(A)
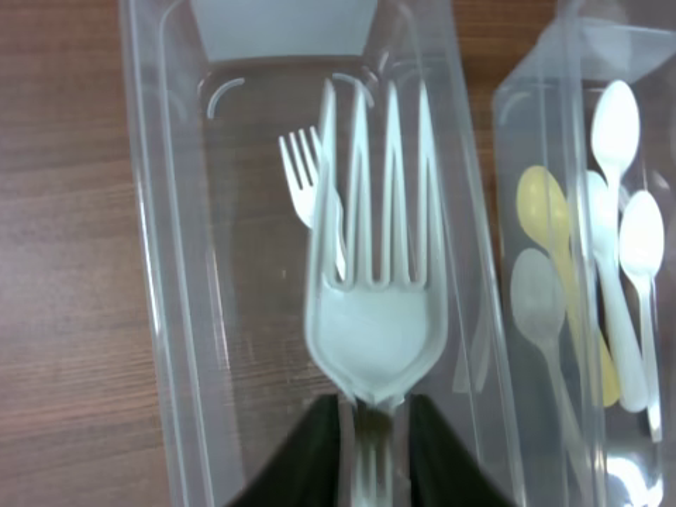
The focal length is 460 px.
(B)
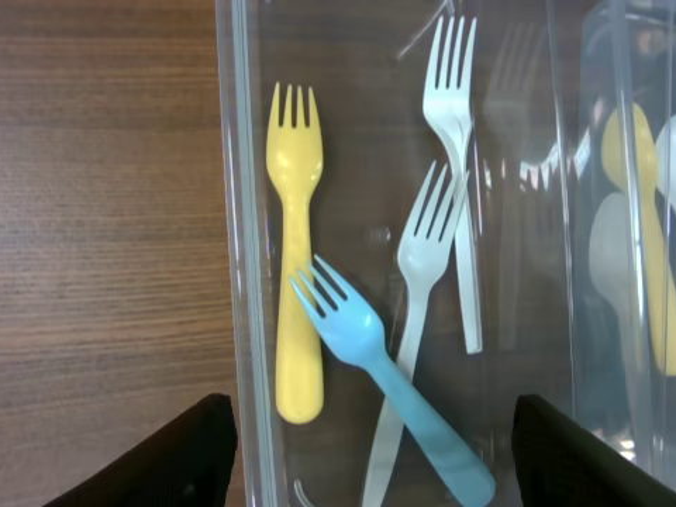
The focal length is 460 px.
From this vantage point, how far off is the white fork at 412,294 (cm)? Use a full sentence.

Seen from the camera, the white fork at 412,294 lies at a depth of 23 centimetres.

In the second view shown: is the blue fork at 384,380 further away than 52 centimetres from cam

No

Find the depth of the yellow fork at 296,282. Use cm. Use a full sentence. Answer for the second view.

The yellow fork at 296,282 lies at roughly 20 centimetres from the camera.

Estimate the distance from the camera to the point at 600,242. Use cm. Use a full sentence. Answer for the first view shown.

The point at 600,242 appears at a camera distance of 28 centimetres.

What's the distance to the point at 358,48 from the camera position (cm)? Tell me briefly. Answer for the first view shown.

The point at 358,48 sits 27 centimetres from the camera.

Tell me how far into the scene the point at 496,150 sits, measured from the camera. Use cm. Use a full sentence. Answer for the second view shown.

Relative to the camera, the point at 496,150 sits at a depth of 24 centimetres.

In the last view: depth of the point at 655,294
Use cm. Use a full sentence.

The distance between the lens and the point at 655,294 is 25 centimetres.

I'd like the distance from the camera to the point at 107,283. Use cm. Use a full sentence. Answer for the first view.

The point at 107,283 appears at a camera distance of 26 centimetres.

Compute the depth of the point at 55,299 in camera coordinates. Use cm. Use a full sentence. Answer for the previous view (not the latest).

Seen from the camera, the point at 55,299 lies at a depth of 26 centimetres.

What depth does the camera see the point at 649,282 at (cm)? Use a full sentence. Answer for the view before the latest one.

The range from the camera to the point at 649,282 is 29 centimetres.

